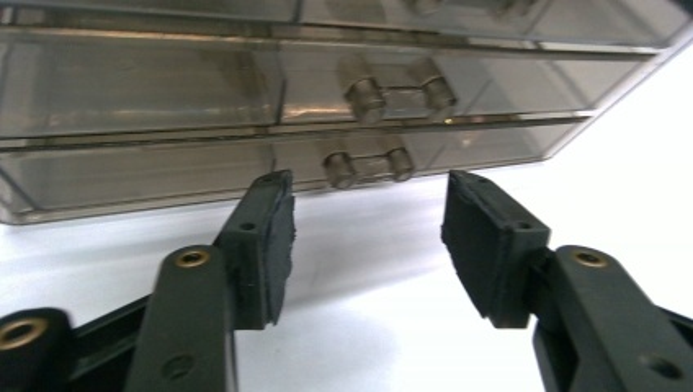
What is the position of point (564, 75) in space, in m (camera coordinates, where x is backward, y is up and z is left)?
(-0.131, 0.045, -0.081)

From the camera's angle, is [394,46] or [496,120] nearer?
[394,46]

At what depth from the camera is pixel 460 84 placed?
0.382 ft

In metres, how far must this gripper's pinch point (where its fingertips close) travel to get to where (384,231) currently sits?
0.030

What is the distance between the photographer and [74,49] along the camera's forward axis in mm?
70

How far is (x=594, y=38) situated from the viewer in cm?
11.7

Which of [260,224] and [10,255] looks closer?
[260,224]

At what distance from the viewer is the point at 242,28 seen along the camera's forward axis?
7.8 cm

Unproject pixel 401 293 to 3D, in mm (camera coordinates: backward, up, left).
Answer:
(-130, -36, -20)

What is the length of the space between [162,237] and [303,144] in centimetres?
5.6

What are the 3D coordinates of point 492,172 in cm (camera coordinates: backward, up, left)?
(-17.8, 1.2, -7.4)

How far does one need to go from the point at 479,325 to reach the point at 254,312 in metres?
0.092

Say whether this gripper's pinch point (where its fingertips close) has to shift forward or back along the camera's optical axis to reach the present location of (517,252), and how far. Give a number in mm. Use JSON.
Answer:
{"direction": "back", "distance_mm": 40}

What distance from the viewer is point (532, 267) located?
7.4cm

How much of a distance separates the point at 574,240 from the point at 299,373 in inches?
5.57

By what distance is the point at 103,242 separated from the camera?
4.38 inches

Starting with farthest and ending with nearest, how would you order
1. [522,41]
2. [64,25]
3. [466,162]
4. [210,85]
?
[466,162], [522,41], [210,85], [64,25]

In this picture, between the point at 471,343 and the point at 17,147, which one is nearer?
the point at 17,147

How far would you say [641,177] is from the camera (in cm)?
21.3

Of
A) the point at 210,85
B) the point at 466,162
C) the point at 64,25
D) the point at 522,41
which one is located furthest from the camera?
the point at 466,162

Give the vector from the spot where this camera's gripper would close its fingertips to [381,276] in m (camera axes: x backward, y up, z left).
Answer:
(-0.018, -0.022, -0.003)

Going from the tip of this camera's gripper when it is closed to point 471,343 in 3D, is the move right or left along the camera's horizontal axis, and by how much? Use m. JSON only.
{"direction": "right", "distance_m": 0.035}

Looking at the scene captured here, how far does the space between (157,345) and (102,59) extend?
2.36 inches

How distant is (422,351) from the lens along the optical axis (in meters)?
0.121

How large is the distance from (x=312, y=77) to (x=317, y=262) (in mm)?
64

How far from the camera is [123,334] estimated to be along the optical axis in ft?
0.208

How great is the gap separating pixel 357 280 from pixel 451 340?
40mm
